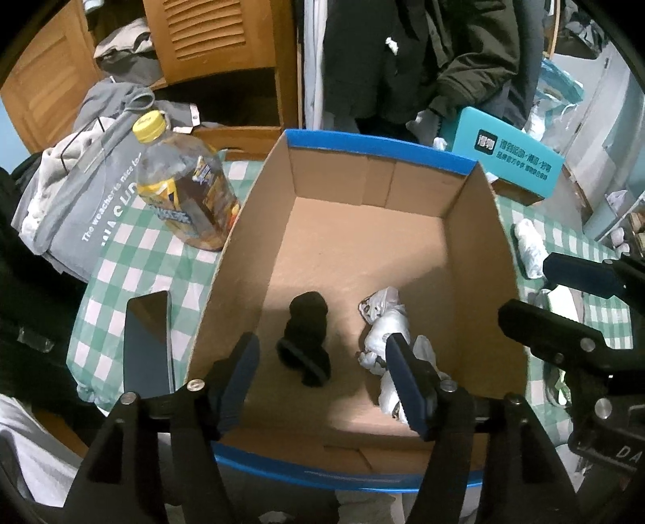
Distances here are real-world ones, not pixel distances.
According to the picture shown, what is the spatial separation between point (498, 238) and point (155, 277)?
1.336ft

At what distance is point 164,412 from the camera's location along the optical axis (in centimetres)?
6.1

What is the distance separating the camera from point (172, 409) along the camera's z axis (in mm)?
63

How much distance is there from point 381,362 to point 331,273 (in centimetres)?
11.8

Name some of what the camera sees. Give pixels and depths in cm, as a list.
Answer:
- yellow-capped bottle [182, 194]: 19.4 cm
- black rolled sock [304, 343]: 21.0 cm
- dark phone [147, 343]: 23.9 cm

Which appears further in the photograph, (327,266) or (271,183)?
(327,266)

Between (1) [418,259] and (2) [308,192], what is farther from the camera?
(2) [308,192]

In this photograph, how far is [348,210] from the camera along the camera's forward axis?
1.060 feet

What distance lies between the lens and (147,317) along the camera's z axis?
25.5 centimetres

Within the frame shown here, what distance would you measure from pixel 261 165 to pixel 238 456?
0.380 meters

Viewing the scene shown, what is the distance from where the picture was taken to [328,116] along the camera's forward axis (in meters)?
0.576

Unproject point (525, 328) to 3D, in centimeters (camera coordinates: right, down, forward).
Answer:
(8.6, 2.4, 7.5)

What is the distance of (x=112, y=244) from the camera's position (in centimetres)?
29.5

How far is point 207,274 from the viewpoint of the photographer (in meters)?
0.293

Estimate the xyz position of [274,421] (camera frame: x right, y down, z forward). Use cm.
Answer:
(-4.6, 14.9, 20.9)

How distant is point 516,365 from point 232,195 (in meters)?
0.330

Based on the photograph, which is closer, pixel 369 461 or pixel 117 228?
pixel 369 461

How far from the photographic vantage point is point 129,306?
0.850ft
